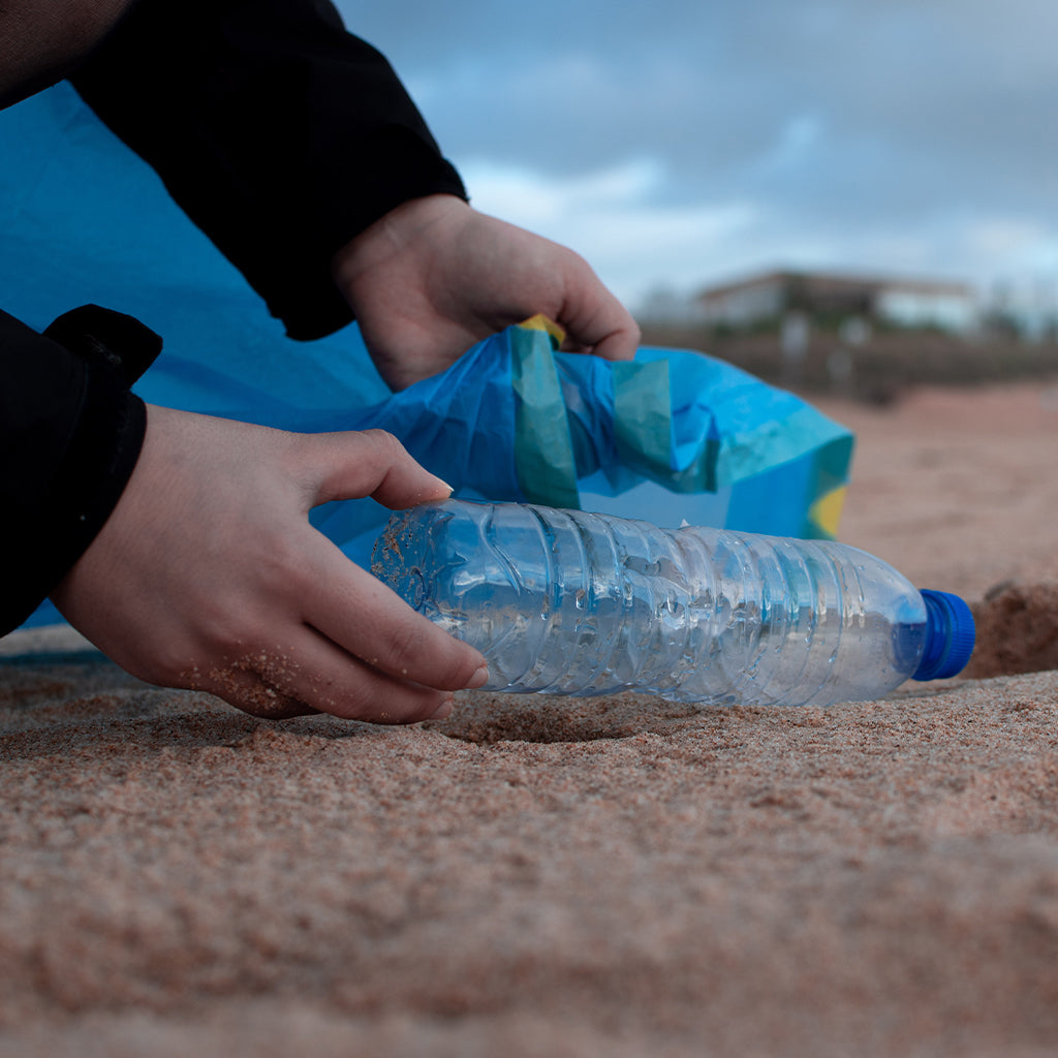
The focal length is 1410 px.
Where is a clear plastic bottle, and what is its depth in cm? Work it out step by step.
Location: (668, 605)
Endpoints: (372, 567), (969, 648)
Size in pixels = √((969 − 372)² + (648 − 567)²) = 602 px
Physical size ≈ 21.8 cm
Distance from the camera = focal length × physical size / size in pixels = 1410 × 21.8 / 602 = 51.1 cm
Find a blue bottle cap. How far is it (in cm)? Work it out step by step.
Location: (944, 635)
Endpoints: (940, 678), (950, 592)
Size in pixels = √((950 − 940)² + (678 − 592)²) = 87 px
Physical size ≈ 2.9 cm
Distance from the camera = focal length × physical size / size in pixels = 1410 × 2.9 / 87 = 47.0 cm
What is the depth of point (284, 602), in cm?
38.3
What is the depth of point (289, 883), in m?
0.335
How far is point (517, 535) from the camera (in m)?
0.491
